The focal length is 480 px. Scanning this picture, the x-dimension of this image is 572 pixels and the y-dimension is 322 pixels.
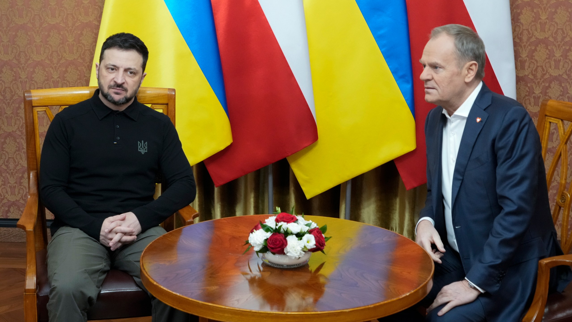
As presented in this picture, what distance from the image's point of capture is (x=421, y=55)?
8.29 ft

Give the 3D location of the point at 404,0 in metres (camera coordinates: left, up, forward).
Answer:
(-0.62, 0.85, 2.54)

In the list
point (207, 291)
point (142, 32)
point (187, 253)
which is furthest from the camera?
point (142, 32)

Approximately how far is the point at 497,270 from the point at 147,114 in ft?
4.84

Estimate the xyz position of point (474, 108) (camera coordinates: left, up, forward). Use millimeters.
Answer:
(-641, 179, 1636)

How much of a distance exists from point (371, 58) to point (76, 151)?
1.51 metres

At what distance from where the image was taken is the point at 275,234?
4.19 ft

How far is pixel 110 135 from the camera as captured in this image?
6.40 feet

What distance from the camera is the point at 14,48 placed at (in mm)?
3105

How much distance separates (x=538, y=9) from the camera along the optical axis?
9.37ft

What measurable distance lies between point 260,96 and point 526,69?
1634 mm

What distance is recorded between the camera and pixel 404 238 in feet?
5.42

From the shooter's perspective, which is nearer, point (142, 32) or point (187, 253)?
point (187, 253)

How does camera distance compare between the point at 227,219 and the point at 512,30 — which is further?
the point at 512,30

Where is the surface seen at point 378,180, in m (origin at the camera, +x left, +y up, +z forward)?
(-0.60, -0.13, 3.13)

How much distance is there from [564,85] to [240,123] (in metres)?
1.94

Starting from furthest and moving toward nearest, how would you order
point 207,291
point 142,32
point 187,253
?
point 142,32
point 187,253
point 207,291

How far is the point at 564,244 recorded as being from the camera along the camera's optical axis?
72.4 inches

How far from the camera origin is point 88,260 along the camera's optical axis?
64.2 inches

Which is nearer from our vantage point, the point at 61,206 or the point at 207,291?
the point at 207,291

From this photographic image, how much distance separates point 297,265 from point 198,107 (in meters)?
1.44

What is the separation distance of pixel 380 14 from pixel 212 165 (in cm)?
123

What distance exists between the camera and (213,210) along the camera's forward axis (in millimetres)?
3232
